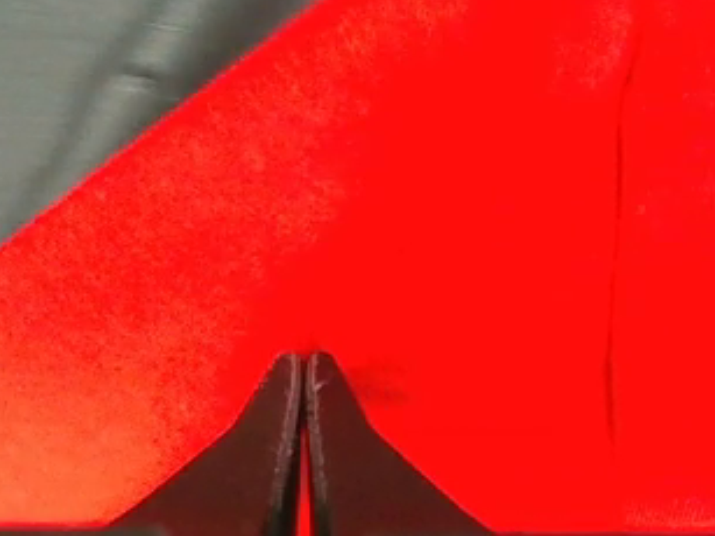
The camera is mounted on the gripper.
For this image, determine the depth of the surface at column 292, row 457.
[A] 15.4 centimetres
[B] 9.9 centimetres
[B] 9.9 centimetres

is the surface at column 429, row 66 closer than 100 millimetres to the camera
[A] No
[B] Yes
[A] No

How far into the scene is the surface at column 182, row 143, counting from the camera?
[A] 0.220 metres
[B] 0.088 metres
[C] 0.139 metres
[C] 0.139 metres

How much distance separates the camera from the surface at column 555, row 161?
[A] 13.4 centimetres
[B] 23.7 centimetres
[A] 13.4 centimetres

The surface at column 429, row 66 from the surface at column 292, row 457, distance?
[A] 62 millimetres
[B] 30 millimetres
[A] 62 millimetres

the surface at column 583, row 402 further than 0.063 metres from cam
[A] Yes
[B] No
[A] Yes

